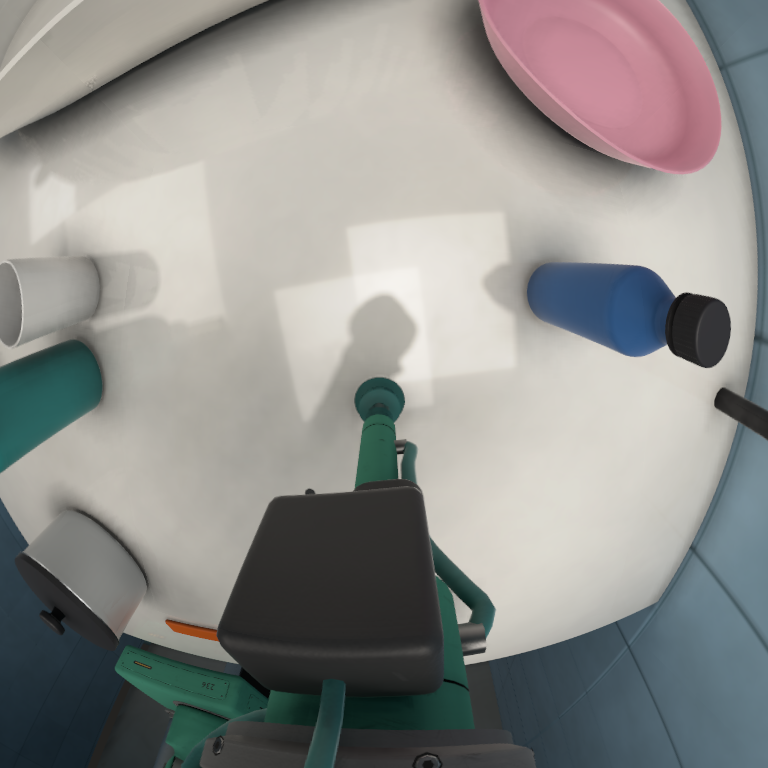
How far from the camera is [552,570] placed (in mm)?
283

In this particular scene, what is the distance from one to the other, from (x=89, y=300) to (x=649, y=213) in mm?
423

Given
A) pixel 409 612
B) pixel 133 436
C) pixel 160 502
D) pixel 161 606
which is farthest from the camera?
pixel 161 606

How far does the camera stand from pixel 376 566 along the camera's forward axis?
44mm

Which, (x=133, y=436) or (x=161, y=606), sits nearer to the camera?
(x=133, y=436)

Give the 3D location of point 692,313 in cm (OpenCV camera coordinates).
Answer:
(9.8, -2.2, 7.3)

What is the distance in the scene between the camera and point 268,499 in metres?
0.247

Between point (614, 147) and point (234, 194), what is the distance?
0.221 meters

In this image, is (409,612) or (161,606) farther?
(161,606)

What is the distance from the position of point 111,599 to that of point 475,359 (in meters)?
0.435

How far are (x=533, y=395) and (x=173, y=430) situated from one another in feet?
0.892

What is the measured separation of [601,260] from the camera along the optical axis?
0.185m

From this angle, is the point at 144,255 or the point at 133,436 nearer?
the point at 144,255

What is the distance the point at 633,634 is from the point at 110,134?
3.242 feet

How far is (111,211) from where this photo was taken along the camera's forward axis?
0.556ft

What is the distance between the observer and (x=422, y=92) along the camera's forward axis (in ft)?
0.497

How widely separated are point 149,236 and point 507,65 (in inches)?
9.85

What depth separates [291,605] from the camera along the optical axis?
3.8cm

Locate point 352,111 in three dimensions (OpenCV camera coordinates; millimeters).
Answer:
(-19, -166, 156)

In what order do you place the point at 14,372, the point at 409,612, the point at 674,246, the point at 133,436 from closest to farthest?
the point at 409,612, the point at 14,372, the point at 674,246, the point at 133,436

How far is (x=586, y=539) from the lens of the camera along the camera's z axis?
26.9cm

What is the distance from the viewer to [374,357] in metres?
0.209

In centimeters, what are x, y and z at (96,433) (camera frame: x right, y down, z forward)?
(-27.0, 4.6, 23.2)
